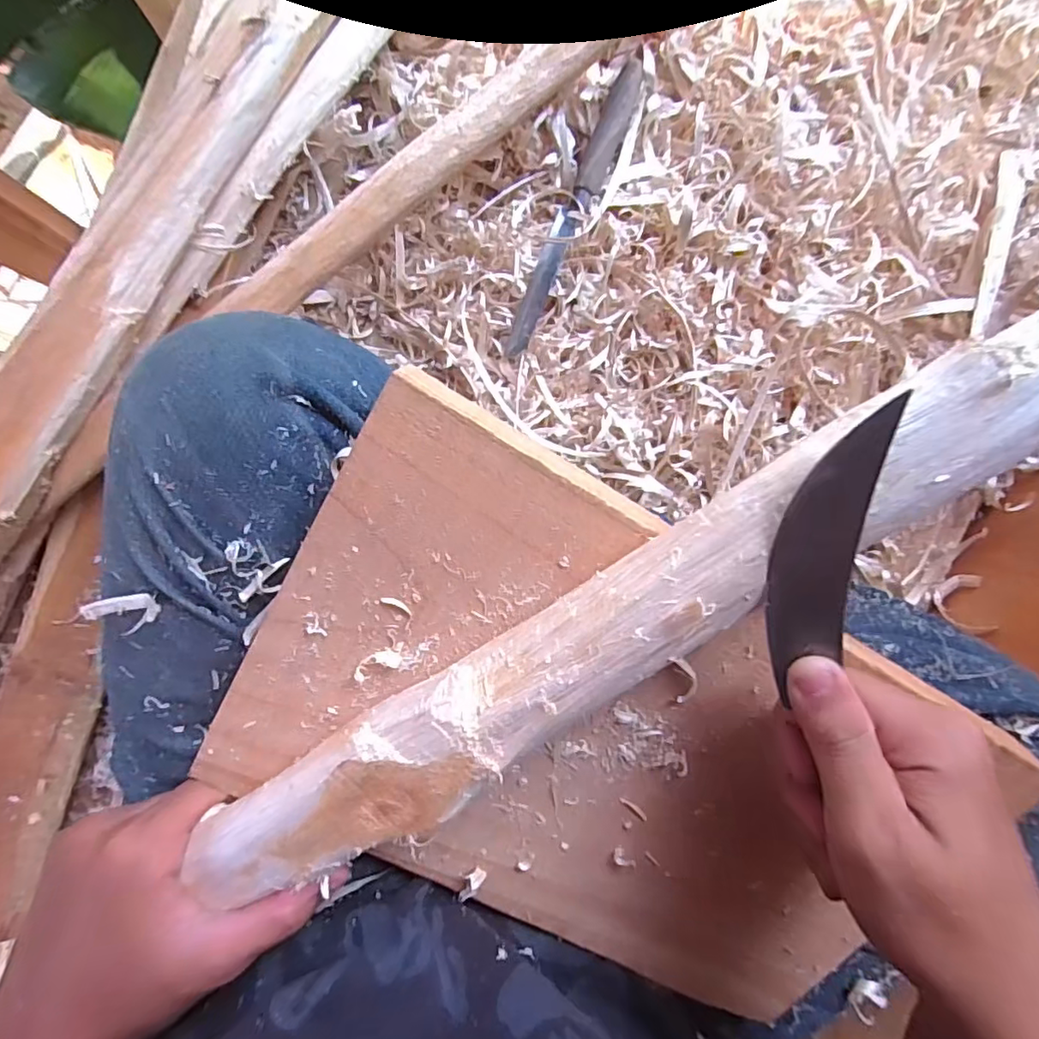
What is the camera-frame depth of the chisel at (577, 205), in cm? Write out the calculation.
Edges: (641, 60), (514, 358)
True span across the line of sight ≈ 23.5 cm
Span in the image = √((641 - 514)² + (358 - 60)²) = 324 px
Focal length ≈ 560 px
Depth = focal length × true span / span in the image = 560 × 23.5 / 324 = 40.6 cm
